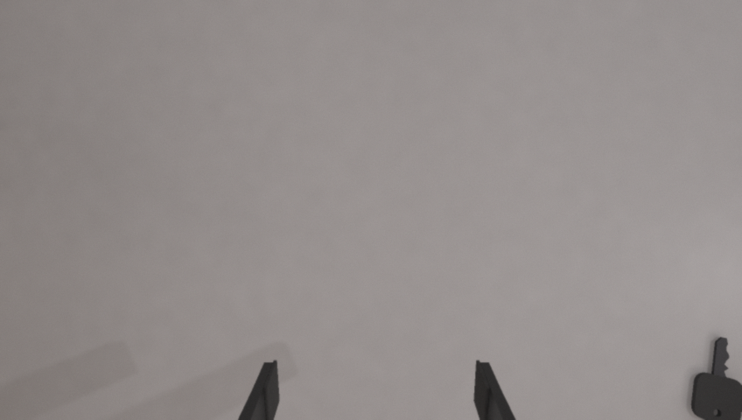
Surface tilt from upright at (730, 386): 90°
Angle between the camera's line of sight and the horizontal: 81°
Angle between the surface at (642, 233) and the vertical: 90°
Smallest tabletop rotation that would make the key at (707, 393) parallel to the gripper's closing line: 78°
